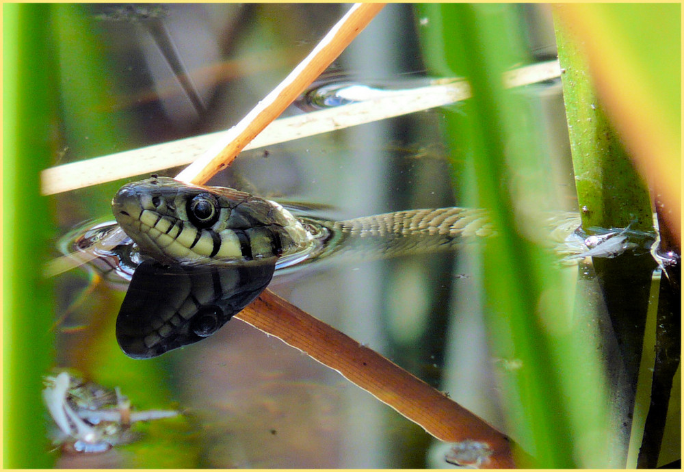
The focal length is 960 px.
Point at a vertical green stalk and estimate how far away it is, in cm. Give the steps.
Pixel: (516, 254)
Endpoints: (468, 7), (568, 466)
Apparent span = √((568 - 468)² + (466 - 7)²) = 470 px
True span ≈ 6.0 cm
Depth = focal length × true span / apparent span = 960 × 6.0 / 470 = 12.3 cm
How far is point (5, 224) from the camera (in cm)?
12.0
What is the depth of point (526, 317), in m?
0.12
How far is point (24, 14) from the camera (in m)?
0.12
